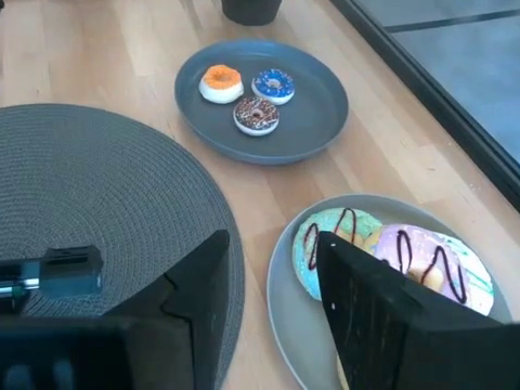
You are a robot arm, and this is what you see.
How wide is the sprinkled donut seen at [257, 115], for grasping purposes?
4.8 cm
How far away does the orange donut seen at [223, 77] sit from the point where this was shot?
39.1 cm
